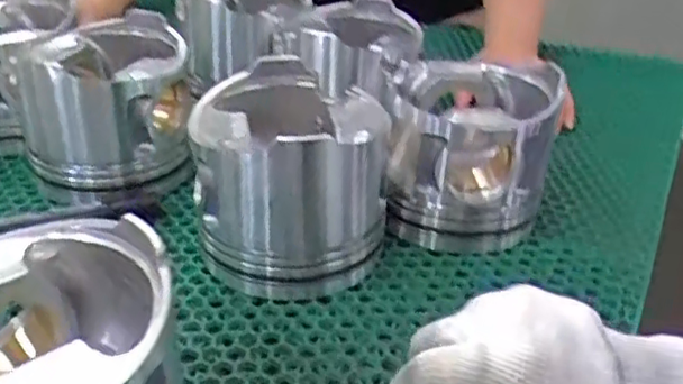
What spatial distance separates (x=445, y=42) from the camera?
2.528 feet

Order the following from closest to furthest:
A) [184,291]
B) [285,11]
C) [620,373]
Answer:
[620,373], [184,291], [285,11]

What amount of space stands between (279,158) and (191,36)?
244mm

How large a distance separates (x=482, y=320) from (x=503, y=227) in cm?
14.5

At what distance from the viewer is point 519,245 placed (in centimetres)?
44.5

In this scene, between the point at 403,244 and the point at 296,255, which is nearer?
the point at 296,255

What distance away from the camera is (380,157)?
0.388 m

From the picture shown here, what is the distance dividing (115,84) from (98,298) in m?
0.185

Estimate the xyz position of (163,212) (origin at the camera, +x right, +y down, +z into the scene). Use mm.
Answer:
(-114, 13, 457)

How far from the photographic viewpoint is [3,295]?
28.6 centimetres

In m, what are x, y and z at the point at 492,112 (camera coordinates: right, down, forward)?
(0.086, -0.045, 0.408)

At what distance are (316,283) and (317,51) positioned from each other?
17.5 centimetres

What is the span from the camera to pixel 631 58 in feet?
2.296

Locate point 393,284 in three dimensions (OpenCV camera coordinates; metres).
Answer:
(0.030, 0.053, 0.411)

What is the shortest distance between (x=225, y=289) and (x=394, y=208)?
0.114 m

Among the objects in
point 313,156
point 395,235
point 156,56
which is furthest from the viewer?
point 156,56

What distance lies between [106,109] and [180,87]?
5.0cm

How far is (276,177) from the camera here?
37.0 cm

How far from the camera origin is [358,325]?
1.255 ft

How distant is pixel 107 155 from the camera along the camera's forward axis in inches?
18.51

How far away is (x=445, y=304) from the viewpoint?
15.72 inches

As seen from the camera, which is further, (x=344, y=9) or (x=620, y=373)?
(x=344, y=9)

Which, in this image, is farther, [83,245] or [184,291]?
[184,291]
